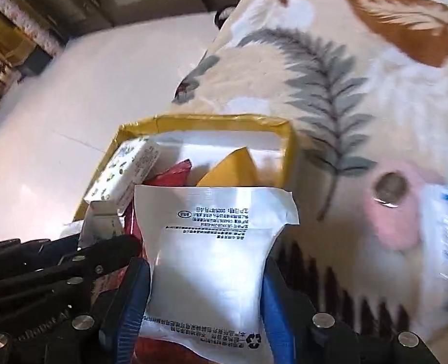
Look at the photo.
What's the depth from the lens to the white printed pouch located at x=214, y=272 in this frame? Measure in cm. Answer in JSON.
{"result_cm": 11.8}

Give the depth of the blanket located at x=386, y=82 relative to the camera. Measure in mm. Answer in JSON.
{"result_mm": 216}

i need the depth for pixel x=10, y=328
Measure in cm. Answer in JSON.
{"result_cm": 7.4}

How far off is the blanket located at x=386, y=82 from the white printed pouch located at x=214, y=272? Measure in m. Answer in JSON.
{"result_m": 0.209}

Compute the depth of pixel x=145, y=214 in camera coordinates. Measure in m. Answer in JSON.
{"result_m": 0.137}

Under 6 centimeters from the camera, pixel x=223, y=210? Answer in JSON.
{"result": false}

